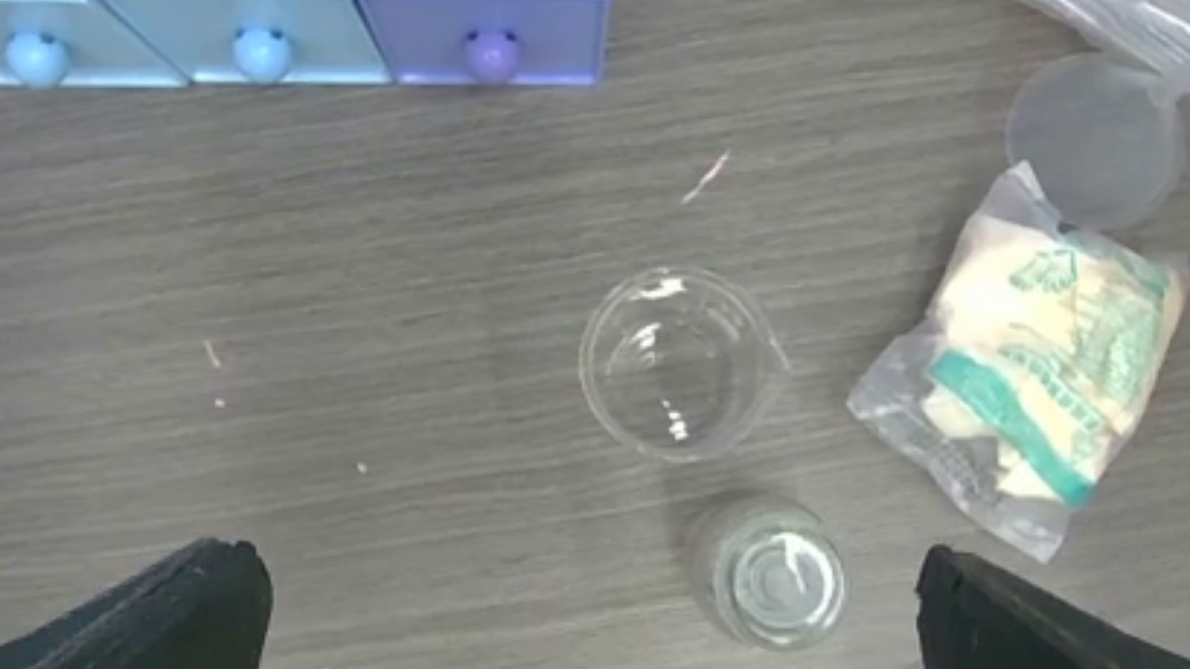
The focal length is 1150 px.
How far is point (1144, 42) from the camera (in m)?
0.381
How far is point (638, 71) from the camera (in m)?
0.410
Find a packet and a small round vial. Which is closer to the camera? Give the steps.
Packet: pixel (1022, 367), depth ≈ 37.7 cm
Small round vial: pixel (772, 571), depth ≈ 31.5 cm
Compare the depths: 31.5 < 37.7
Closer: small round vial
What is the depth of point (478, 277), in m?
0.406
